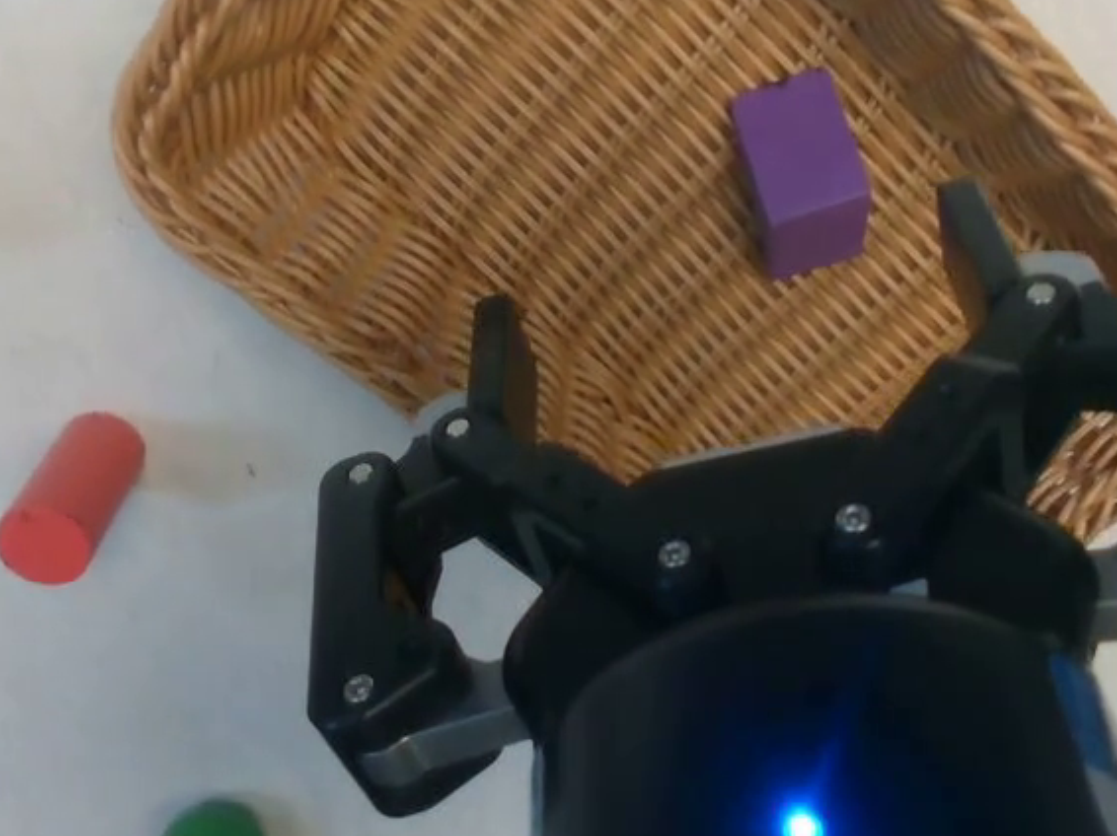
From the image, estimate how long the purple block really is. In centimetres, please. Round it.
about 6 cm

Looking at this photo, what's the depth of the purple block (centimetres)? Round it.
about 33 cm

For a two-finger grasp, how wide is the purple block (centimetres)? Round it.
about 3 cm

